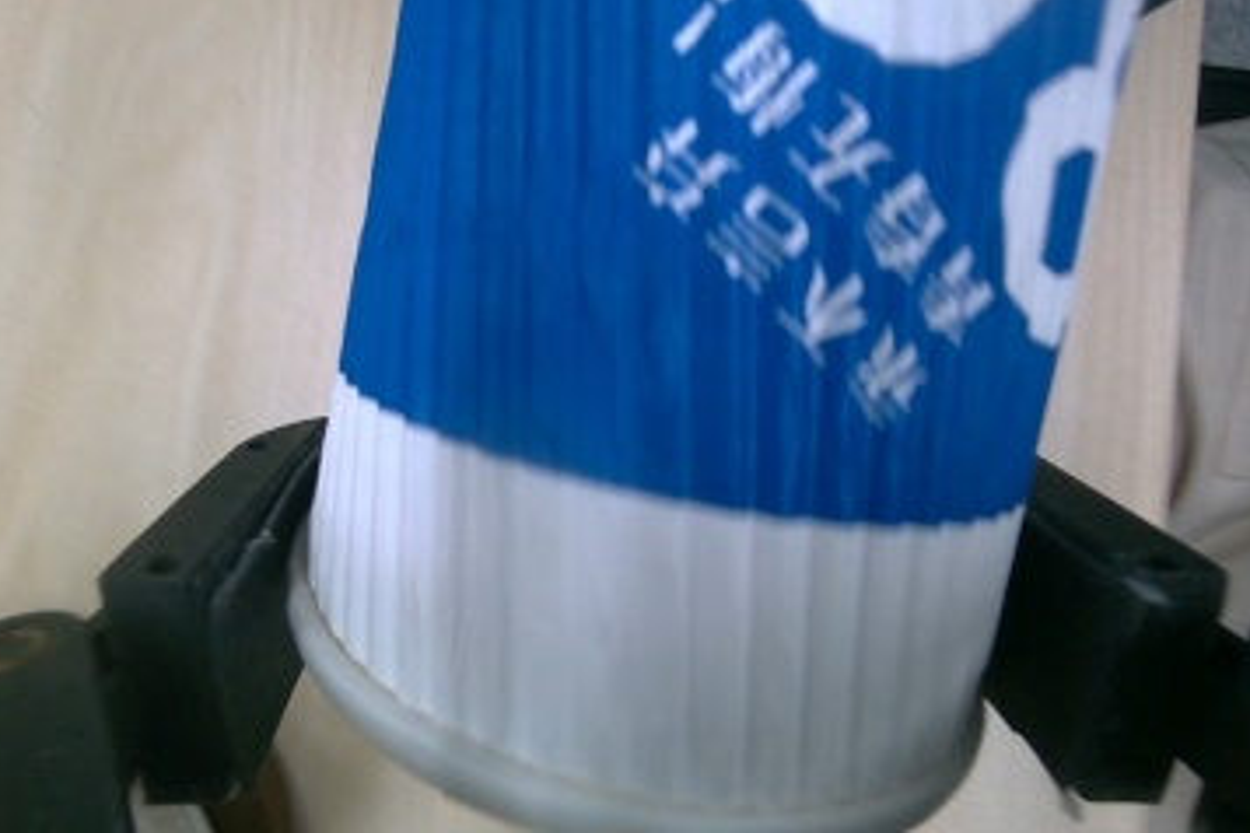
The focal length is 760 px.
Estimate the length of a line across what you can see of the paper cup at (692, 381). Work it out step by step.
Physical span ≈ 5.1 cm
Edges: (353, 315), (1033, 448)
Apparent span = √((1033 - 353)² + (448 - 315)²) = 693 px
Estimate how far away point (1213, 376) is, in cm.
25.9
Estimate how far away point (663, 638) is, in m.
0.052
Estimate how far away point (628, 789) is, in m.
0.055
